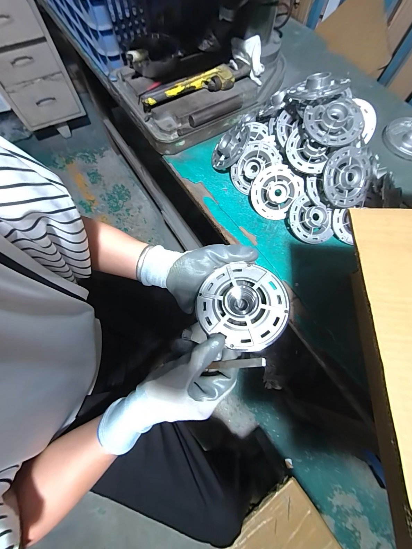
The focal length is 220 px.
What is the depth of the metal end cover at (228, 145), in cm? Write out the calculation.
Endpoints: (246, 125), (215, 170)
True size ~ 12.8 cm
Size in pixels = sqrt((246 - 215)**2 + (170 - 125)**2) = 55 px
Depth = focal length * true size / size in pixels = 220 * 12.8 / 55 = 51.2 cm
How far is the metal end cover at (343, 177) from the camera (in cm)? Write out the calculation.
Endpoints: (347, 146), (347, 208)
True size ~ 12.2 cm
Size in pixels = 208 - 146 = 62 px
Depth = focal length * true size / size in pixels = 220 * 12.2 / 62 = 43.3 cm
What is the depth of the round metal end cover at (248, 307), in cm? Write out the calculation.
Endpoints: (195, 307), (290, 307)
True size ~ 11.6 cm
Size in pixels = 290 - 195 = 95 px
Depth = focal length * true size / size in pixels = 220 * 11.6 / 95 = 26.9 cm
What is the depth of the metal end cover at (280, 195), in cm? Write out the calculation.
Endpoints: (290, 169), (258, 214)
True size ~ 12.0 cm
Size in pixels = sqrt((290 - 258)**2 + (214 - 169)**2) = 55 px
Depth = focal length * true size / size in pixels = 220 * 12.0 / 55 = 48.0 cm
